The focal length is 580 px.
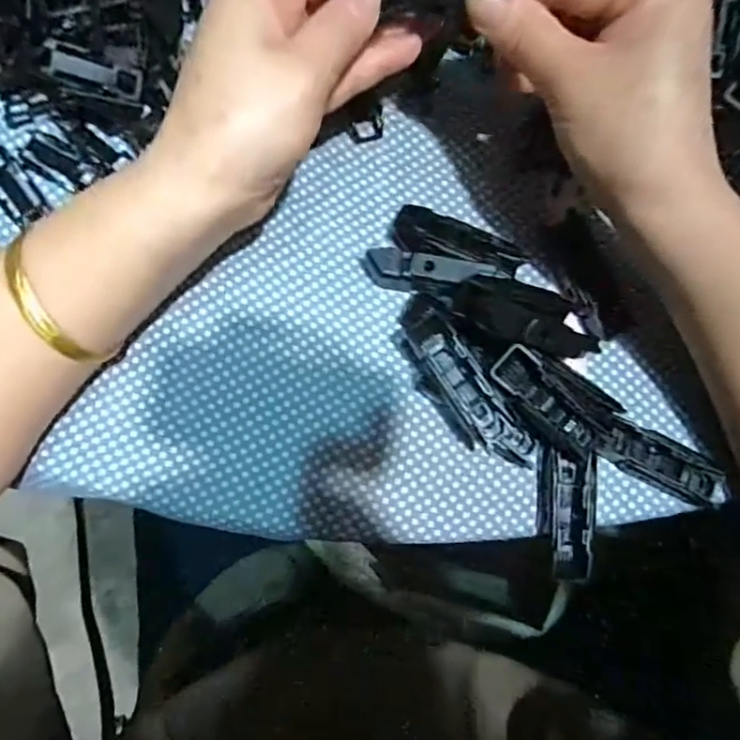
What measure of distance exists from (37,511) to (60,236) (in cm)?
88.8

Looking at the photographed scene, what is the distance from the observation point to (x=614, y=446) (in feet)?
0.910

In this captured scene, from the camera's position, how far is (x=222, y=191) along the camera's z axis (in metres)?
0.208

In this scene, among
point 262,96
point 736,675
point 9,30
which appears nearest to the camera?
point 262,96

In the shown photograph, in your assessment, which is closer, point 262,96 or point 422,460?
point 262,96

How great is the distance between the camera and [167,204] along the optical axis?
0.204m

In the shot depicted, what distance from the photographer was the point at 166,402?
0.275 metres

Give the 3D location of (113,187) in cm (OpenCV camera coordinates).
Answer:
(-9.1, -6.4, 20.9)

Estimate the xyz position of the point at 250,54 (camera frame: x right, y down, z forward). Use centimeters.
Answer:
(-3.9, -10.3, 19.5)

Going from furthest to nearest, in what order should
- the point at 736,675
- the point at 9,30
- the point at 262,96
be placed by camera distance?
the point at 9,30 > the point at 736,675 > the point at 262,96

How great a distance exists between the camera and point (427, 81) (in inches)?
12.16

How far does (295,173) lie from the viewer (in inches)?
11.71

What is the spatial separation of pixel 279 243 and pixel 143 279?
0.087 meters

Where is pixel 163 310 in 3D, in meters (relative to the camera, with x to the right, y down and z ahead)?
(-0.100, -0.027, 0.281)

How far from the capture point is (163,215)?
20.5 centimetres

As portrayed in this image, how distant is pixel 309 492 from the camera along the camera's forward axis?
0.886 ft

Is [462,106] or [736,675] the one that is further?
[462,106]

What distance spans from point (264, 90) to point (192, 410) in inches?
5.72

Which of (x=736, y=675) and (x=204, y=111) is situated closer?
(x=204, y=111)

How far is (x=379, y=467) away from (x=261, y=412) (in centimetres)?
6.2

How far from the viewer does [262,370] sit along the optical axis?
27.9cm

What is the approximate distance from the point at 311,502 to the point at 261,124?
0.529 ft

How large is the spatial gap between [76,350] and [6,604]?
10.9 cm
